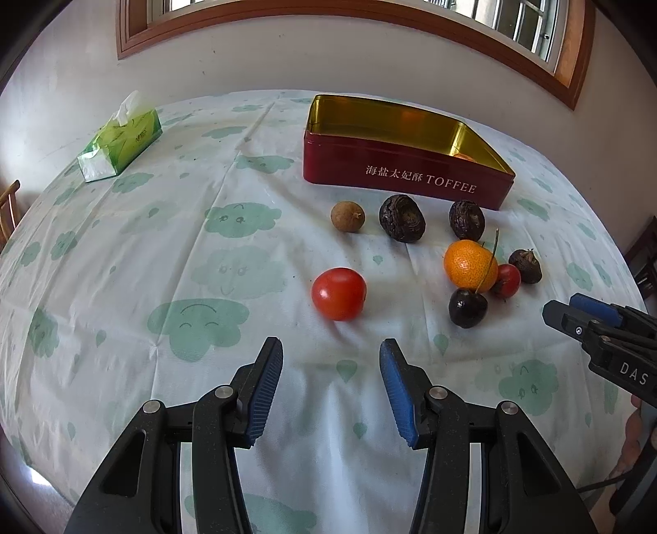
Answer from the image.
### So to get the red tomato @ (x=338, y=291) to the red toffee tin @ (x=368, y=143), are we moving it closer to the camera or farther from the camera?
Farther.

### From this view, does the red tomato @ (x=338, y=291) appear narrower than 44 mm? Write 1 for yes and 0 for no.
1

